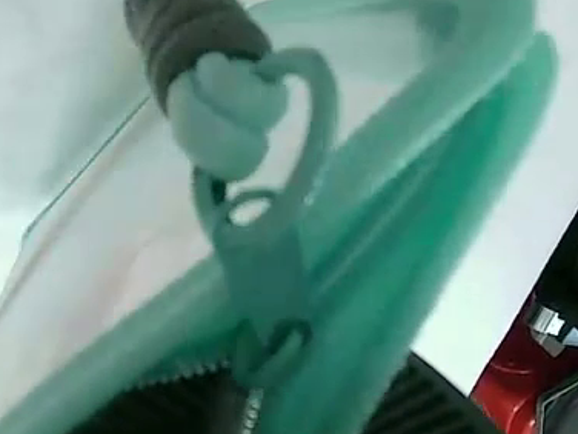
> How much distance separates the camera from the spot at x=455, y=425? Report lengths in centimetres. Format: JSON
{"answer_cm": 10.0}
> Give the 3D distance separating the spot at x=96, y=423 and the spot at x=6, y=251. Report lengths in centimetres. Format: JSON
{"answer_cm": 23.3}
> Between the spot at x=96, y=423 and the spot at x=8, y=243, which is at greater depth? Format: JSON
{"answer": "spot at x=8, y=243"}
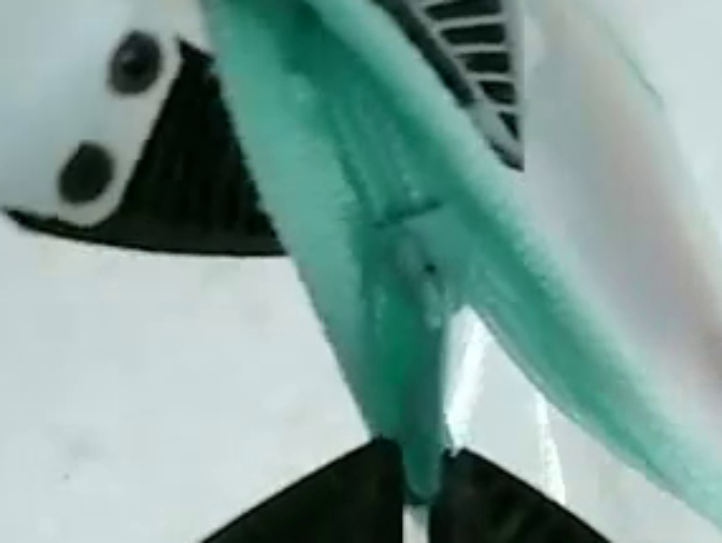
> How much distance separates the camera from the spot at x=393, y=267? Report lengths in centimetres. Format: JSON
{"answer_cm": 15.4}
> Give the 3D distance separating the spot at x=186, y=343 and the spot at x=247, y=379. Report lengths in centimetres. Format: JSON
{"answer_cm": 1.8}
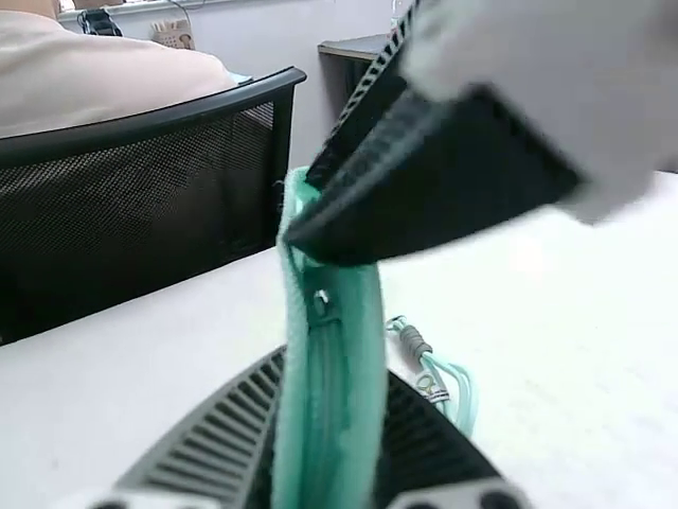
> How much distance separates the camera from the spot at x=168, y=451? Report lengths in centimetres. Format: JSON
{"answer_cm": 8.5}
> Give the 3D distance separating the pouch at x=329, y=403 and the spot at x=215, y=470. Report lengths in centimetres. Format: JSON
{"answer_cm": 2.6}
